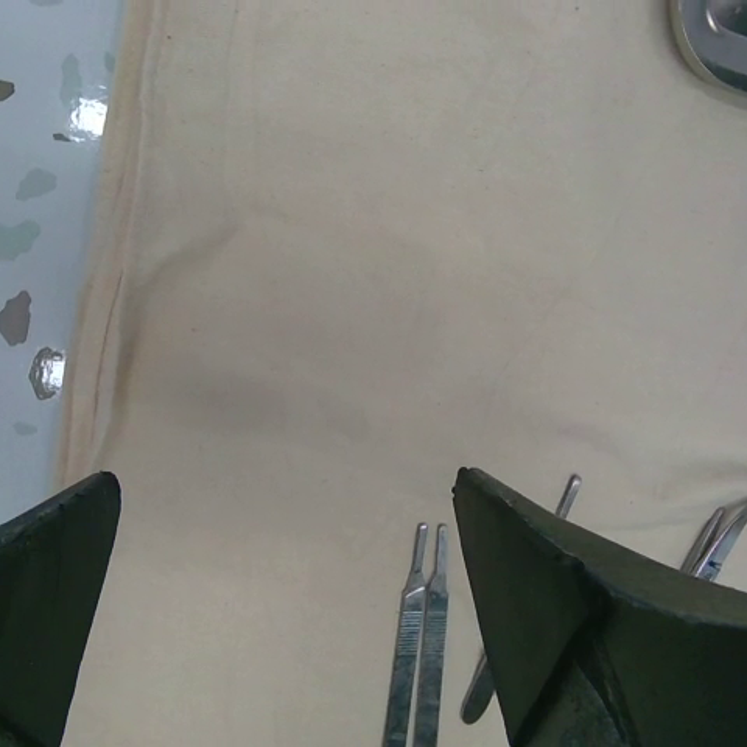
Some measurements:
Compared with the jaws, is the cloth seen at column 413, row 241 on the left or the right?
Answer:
right
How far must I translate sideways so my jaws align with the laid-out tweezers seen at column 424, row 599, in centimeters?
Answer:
5.4 right
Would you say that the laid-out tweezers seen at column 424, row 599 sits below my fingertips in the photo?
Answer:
yep
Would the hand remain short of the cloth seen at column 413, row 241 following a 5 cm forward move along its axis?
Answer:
yep
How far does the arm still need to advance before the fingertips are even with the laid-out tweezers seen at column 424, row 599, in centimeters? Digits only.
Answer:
2.6
